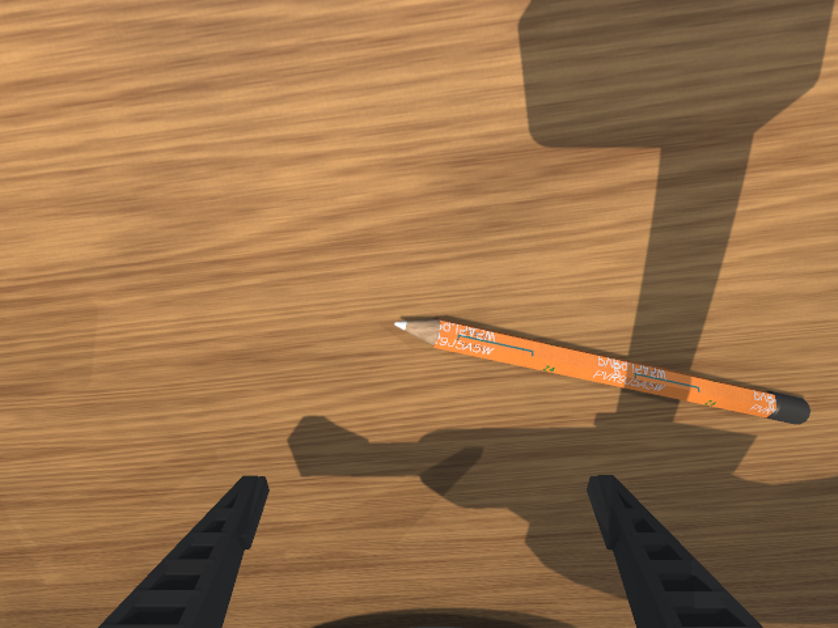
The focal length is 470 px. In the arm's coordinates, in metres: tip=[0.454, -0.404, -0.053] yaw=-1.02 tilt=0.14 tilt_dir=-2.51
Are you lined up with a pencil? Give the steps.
Pencil: pixel (605, 369)
Going straight down, the gripper lands at: (425, 390)
Error right in the picture ≈ 0.056 m
Error up in the picture ≈ 0.018 m
Picture right, in the arm's axes = (cos(yaw), sin(yaw)) = (cos(-1.02), sin(-1.02)) = (0.523, -0.852)
Picture up, in the arm's axes = (-sin(yaw), cos(yaw)) = (0.852, 0.523)
Move = error right × picture right + error up × picture up = 0.056 × (0.523, -0.852) + 0.018 × (0.852, 0.523) = (0.045, -0.038) m
Target = tip + move = (0.454, -0.404) + (0.045, -0.038) = (0.499, -0.442) m
Length of the move = √(0.045² + (-0.038)²) = 0.059 m
Lined up (within 0.02 m)? 0.059 ≥ 0.02, so no
